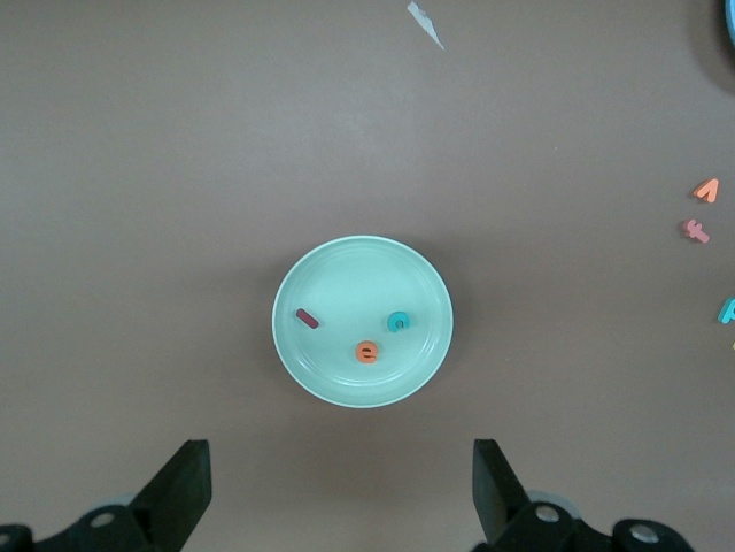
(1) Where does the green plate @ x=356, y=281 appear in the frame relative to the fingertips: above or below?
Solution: above
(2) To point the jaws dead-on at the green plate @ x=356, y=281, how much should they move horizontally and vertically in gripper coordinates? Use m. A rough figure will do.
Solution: left by 0.01, up by 0.03
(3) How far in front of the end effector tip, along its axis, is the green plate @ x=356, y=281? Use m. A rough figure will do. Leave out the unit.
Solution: 0.34
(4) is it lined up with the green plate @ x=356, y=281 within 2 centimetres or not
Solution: no
